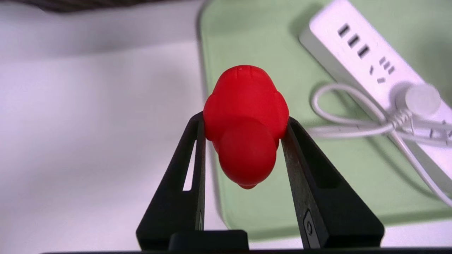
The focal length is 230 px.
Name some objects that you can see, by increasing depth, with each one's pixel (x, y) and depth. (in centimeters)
- white plug: [423, 101], 20.3 cm
- white cable: [392, 126], 20.9 cm
- white power strip: [339, 37], 22.3 cm
- green tray: [264, 34], 25.4 cm

